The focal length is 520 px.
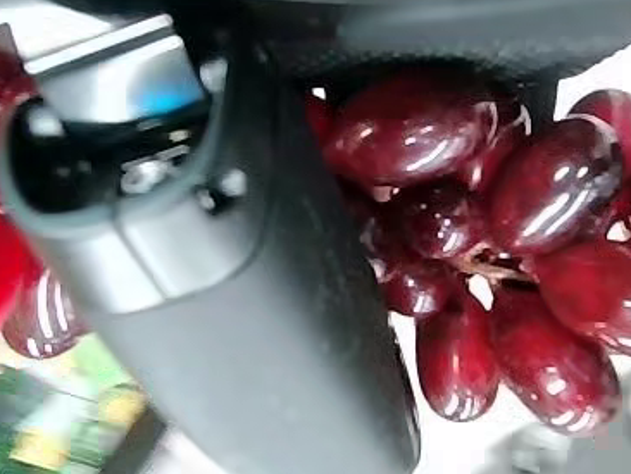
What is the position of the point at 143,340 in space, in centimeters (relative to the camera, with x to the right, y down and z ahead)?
(-2.0, 1.2, 6.4)

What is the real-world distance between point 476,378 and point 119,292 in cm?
7.5

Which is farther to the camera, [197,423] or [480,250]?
[480,250]

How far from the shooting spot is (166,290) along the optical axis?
0.191ft

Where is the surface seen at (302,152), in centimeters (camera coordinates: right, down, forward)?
(-0.2, -1.1, 6.7)

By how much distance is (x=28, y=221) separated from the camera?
5.6 centimetres

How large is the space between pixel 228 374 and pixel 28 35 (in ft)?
0.146

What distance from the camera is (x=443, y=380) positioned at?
0.105 meters

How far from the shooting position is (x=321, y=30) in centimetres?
6.4

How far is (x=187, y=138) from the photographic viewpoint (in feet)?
0.189

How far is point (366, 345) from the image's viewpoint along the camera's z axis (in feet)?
0.260

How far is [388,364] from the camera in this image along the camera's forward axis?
8.6cm

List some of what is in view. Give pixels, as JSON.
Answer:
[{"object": "red grapes", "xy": [581, 212]}]

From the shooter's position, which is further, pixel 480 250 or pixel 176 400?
pixel 480 250

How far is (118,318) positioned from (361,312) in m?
0.033

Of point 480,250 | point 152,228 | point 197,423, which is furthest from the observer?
point 480,250

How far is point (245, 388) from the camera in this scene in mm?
70

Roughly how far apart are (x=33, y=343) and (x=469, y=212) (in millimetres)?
95
